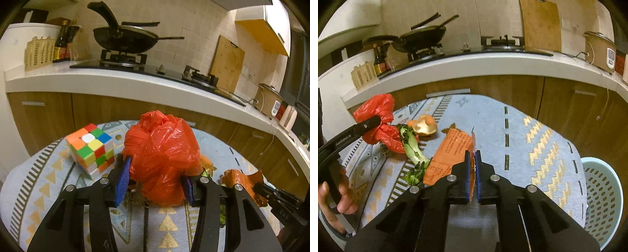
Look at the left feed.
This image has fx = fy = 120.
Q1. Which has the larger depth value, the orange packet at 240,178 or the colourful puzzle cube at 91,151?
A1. The orange packet.

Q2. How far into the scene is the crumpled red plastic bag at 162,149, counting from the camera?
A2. 9.8 cm.

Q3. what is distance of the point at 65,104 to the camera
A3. 26.9 cm.

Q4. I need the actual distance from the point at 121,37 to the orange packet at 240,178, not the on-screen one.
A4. 53.6 cm.

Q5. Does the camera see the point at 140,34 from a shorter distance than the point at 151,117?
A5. No.

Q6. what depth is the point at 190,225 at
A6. 12.4 cm.

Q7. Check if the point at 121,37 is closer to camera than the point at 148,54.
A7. Yes.

